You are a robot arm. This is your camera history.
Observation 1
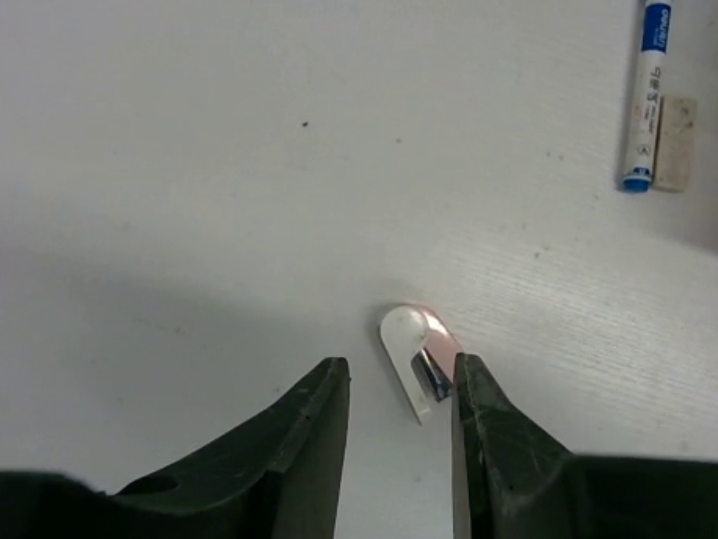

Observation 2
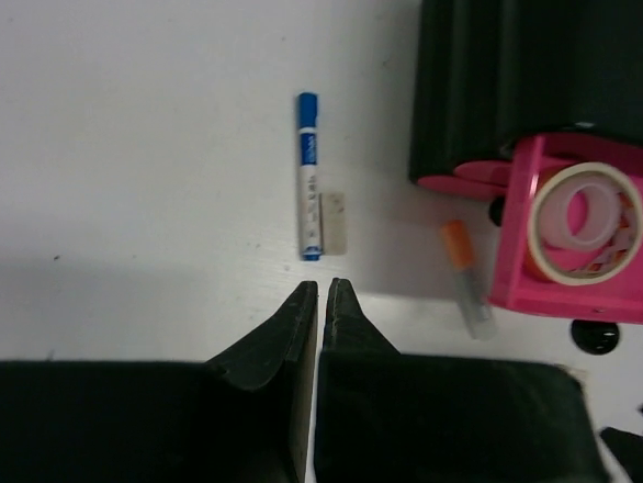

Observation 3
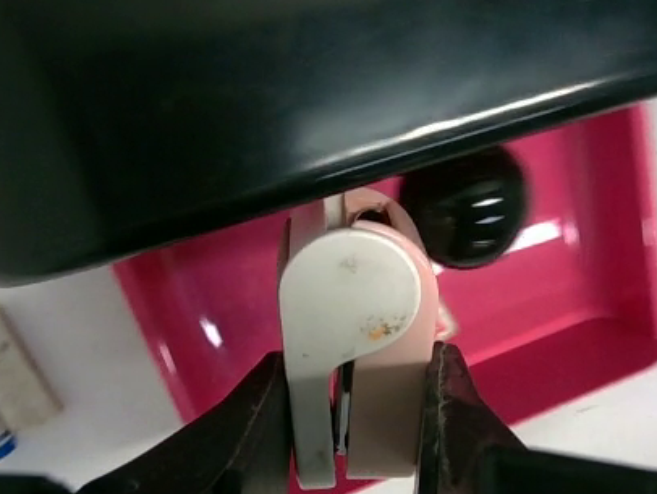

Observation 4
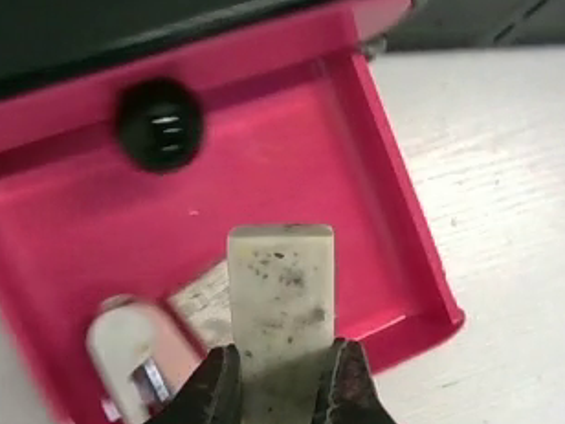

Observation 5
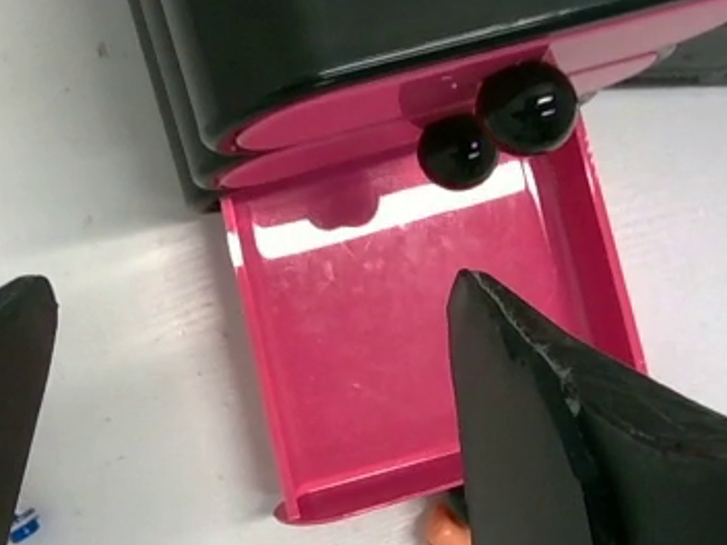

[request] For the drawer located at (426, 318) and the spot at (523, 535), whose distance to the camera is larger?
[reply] The drawer located at (426, 318).
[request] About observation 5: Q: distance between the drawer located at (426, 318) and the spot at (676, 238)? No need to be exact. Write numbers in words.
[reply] Fourteen centimetres.
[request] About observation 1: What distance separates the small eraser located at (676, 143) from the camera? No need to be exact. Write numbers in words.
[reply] Thirty-four centimetres.
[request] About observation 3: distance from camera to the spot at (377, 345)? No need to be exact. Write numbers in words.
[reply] Twelve centimetres.
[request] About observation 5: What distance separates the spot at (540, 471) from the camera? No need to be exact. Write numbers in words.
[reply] Ten centimetres.
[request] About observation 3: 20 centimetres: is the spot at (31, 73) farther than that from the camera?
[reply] No.
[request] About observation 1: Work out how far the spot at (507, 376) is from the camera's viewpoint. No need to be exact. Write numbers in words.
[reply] Thirty-four centimetres.
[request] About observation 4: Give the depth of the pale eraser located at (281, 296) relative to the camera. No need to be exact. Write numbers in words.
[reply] Fourteen centimetres.
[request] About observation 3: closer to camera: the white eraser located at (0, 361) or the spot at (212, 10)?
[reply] The spot at (212, 10).
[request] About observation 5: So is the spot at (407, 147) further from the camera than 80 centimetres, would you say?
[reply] No.
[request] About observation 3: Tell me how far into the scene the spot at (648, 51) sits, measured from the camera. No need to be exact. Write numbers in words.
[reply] Eleven centimetres.
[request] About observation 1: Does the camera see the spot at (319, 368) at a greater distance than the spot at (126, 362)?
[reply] No.
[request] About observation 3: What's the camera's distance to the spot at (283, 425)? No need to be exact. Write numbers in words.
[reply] Twelve centimetres.
